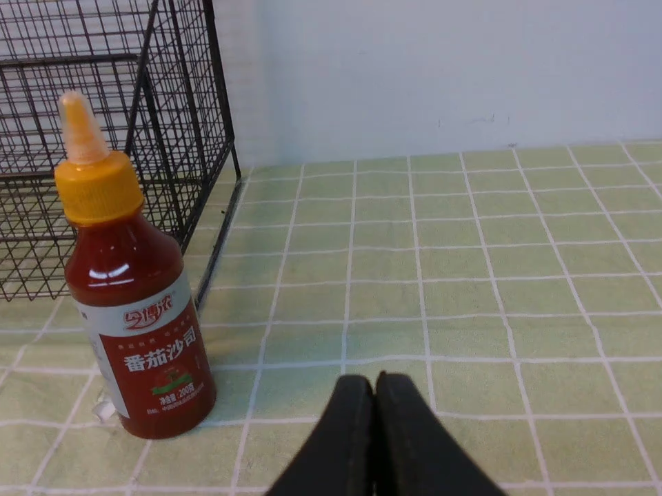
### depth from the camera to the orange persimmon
I can't answer that: there isn't an orange persimmon in the photo.

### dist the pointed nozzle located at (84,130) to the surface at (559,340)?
Roughly 27.3cm.

